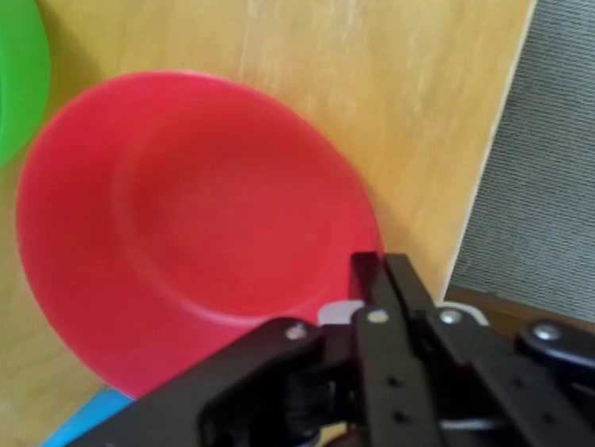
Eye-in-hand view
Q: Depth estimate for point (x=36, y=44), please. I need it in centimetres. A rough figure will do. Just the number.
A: 20
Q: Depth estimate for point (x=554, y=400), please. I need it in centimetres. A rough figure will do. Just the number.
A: 9
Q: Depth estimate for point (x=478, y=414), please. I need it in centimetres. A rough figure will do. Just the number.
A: 10
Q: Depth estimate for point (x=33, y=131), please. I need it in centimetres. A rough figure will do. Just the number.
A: 22
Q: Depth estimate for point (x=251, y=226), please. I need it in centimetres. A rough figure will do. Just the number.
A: 22
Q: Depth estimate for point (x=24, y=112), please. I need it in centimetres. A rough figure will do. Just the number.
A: 20
